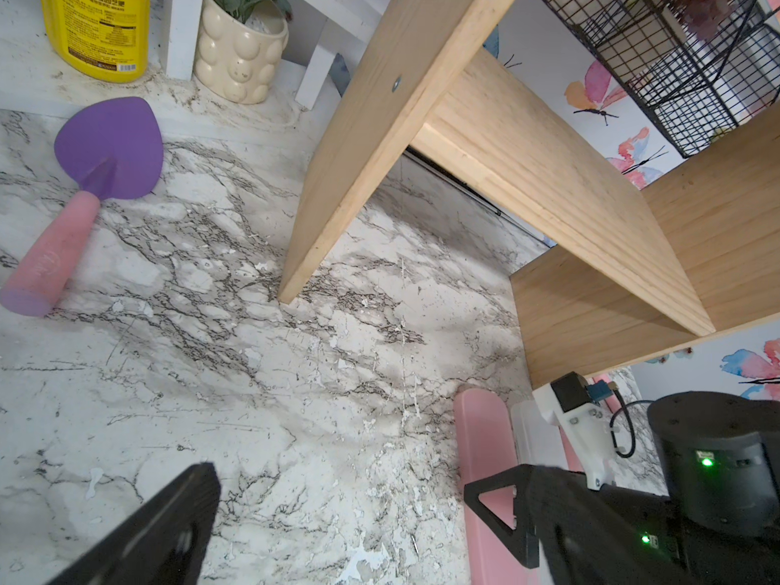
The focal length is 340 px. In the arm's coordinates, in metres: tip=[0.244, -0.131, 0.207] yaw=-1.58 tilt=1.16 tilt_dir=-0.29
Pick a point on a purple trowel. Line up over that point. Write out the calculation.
Purple trowel: pixel (107, 148)
Where the gripper would land: (218, 517)
Offset right in the picture ≈ -0.158 m
Offset up in the picture ≈ 0.248 m
Picture right, in the arm's axes = (cos(yaw), sin(yaw)) = (cos(-1.58), sin(-1.58)) = (-0.009, -1.000)
Picture up, in the arm's axes = (-sin(yaw), cos(yaw)) = (1.000, -0.009)
Move = offset right × picture right + offset up × picture up = -0.158 × (-0.009, -1.000) + 0.248 × (1.000, -0.009) = (0.249, 0.156) m
Target = tip + move = (0.244, -0.131) + (0.249, 0.156) = (0.493, 0.025) m
Distance to move = √(0.249² + 0.156²) = 0.294 m
Lined up to begin with (within 0.02 m)? 0.294 ≥ 0.02, so no
